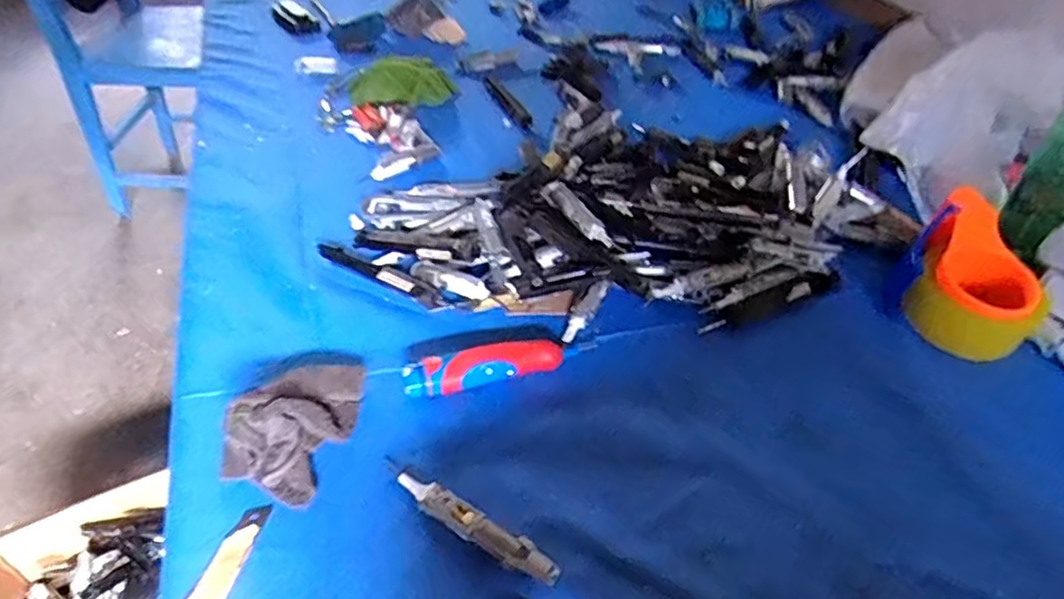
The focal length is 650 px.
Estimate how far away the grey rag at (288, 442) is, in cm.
48.8
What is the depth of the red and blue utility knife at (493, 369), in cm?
52.6
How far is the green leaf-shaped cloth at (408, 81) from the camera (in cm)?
88.3
